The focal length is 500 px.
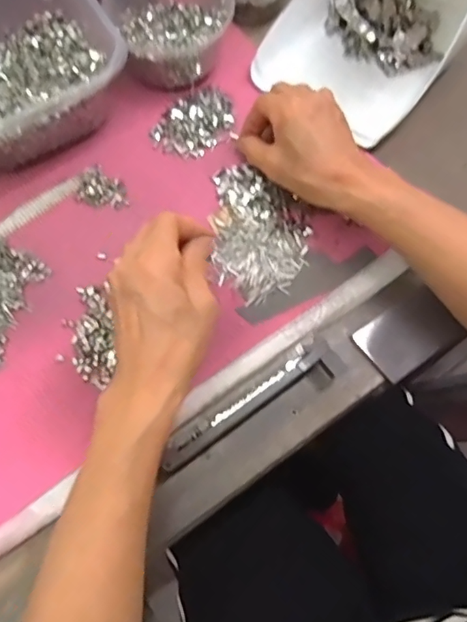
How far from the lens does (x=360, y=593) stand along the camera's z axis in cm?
49.7

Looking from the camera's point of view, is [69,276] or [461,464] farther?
[461,464]

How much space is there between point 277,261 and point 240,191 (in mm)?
74

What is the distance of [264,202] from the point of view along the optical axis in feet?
1.439

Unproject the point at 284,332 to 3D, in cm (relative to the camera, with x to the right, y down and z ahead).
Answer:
(4.0, 1.7, 40.0)

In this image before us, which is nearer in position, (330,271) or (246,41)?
(330,271)

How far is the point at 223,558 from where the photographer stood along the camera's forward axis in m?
0.529

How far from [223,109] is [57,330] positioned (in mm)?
253

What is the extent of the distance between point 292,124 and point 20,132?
0.219 metres

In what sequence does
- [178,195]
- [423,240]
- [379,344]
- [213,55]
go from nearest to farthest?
[423,240] → [379,344] → [178,195] → [213,55]

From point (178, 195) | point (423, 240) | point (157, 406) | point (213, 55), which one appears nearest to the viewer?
point (157, 406)

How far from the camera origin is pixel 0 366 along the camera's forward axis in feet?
1.249

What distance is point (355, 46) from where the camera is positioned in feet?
1.673

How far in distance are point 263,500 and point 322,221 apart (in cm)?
31.2

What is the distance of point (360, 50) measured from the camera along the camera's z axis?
509 mm

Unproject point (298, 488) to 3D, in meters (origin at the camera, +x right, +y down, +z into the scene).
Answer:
(0.071, 0.196, 0.551)

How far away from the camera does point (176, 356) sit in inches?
11.83

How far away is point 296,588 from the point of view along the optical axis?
1.687ft

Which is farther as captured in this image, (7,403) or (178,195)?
(178,195)

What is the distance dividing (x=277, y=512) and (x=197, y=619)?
13.4cm

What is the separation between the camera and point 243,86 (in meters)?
0.491

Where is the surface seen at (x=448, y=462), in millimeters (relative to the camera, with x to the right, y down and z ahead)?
(226, 161, 539)

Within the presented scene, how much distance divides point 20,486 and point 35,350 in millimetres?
102
